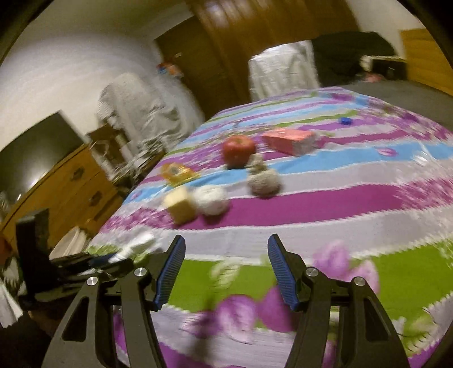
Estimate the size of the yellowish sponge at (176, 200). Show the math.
Actual size ≈ 5.2 cm
Edge pixels: (171, 190), (187, 221)
Apparent size = sqrt((187 - 171)^2 + (221 - 190)^2) = 35 px
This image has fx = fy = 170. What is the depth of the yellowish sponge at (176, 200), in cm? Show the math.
Distance from the camera = focal length * actual size / apparent size = 170 * 5.2 / 35 = 25.3 cm
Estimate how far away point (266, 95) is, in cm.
135.1
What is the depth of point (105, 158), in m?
1.177
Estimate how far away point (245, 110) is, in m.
0.900
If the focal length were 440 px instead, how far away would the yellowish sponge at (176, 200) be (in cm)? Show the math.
Distance from the camera = focal length * actual size / apparent size = 440 * 5.2 / 35 = 65.4 cm
